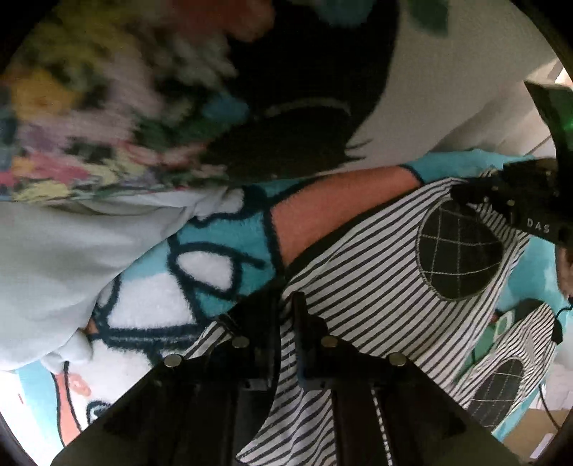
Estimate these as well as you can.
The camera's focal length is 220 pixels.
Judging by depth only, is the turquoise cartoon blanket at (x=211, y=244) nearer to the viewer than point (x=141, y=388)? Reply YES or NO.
NO
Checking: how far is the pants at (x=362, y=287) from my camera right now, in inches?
It's about 5.4 inches away.
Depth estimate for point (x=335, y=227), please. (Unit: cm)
The depth is 14.8 centimetres.
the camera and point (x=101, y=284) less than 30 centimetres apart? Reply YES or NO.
YES
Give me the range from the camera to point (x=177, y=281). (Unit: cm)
Somewhere near 13.4 centimetres.
